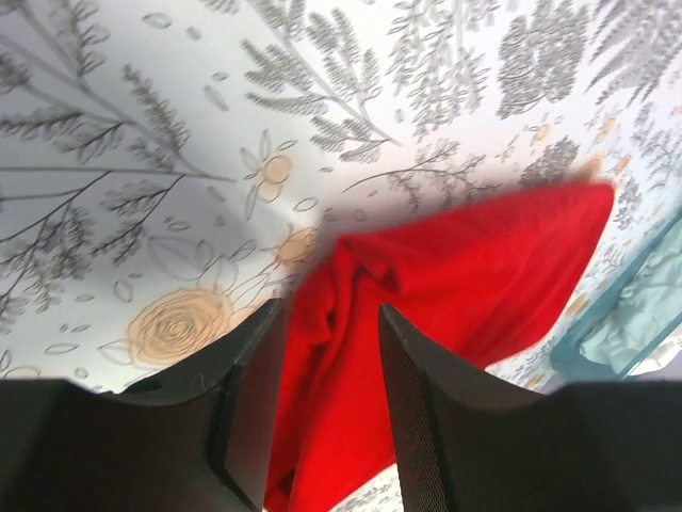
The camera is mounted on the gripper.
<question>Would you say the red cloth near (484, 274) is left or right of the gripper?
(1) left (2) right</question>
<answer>2</answer>
